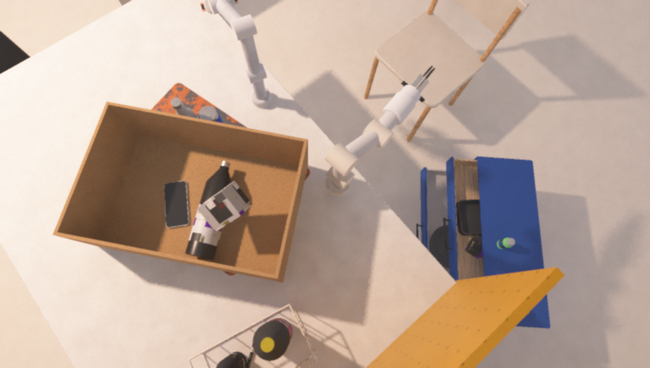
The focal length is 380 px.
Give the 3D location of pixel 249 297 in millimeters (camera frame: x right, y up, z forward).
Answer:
(-234, -351, 1175)

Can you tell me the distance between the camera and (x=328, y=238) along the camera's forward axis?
123.8 cm

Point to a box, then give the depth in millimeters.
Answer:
(224, 206), 1062 millimeters

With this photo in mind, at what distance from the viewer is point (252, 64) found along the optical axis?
3.747 ft

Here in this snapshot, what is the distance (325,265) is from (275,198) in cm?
27.4

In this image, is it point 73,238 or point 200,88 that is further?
point 200,88

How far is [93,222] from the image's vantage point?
113.8cm

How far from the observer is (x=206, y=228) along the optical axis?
114.0 centimetres

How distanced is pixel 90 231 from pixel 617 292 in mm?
2548

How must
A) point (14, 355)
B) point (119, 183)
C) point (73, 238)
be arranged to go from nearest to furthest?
point (73, 238), point (119, 183), point (14, 355)

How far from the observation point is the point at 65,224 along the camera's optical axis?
3.338ft

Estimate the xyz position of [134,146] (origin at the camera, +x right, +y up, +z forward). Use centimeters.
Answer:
(-64.8, 12.9, 128.8)

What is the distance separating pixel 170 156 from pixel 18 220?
508 mm

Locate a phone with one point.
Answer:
(176, 204)

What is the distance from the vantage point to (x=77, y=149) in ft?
4.239

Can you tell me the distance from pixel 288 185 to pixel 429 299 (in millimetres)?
585

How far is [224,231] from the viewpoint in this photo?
1.226 m

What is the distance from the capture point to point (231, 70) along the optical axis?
1407mm

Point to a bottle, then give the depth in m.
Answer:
(201, 228), 1.137 m

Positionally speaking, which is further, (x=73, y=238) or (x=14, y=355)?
(x=14, y=355)
